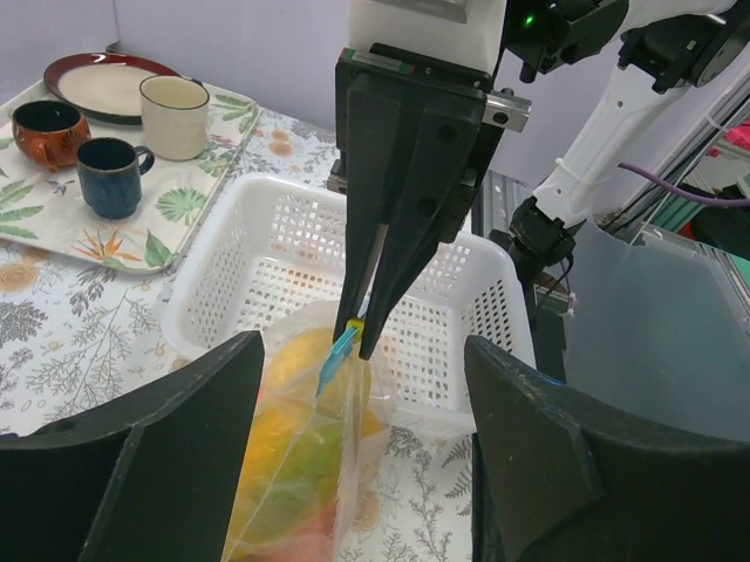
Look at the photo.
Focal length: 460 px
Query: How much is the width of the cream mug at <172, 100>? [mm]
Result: Approximately 83 mm.
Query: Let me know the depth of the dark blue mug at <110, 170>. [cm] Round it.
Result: Maybe 50 cm.
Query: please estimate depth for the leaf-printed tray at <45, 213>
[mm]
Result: Its depth is about 536 mm.
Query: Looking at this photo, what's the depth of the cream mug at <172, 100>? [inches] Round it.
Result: Estimated at 25 in.
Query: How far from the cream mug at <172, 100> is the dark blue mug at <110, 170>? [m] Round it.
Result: About 0.19 m.
